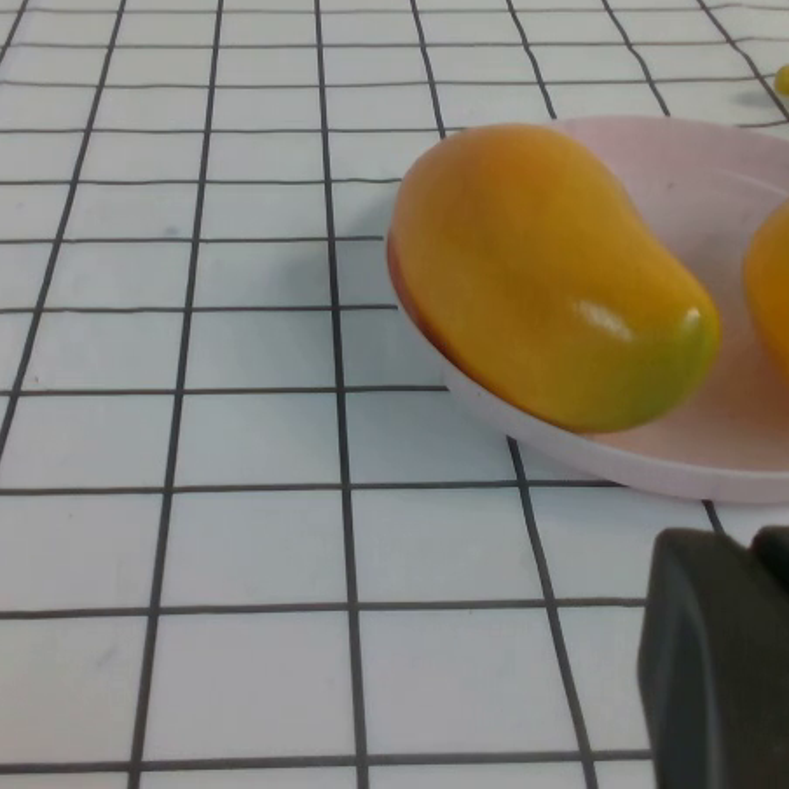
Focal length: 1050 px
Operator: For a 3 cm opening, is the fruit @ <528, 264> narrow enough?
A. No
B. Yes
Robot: A.
